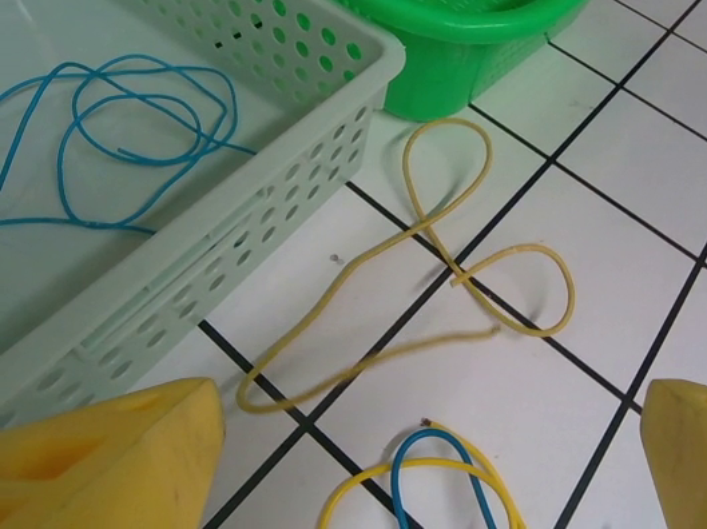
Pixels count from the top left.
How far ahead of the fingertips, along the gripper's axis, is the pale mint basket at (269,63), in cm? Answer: 21.3
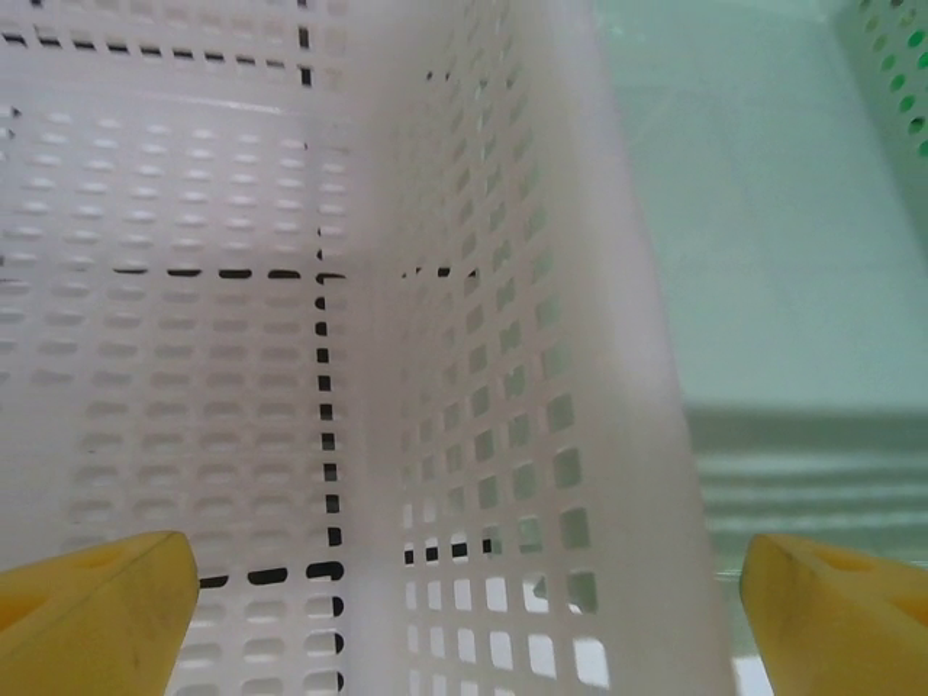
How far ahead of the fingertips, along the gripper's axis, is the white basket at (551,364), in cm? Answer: 3.0
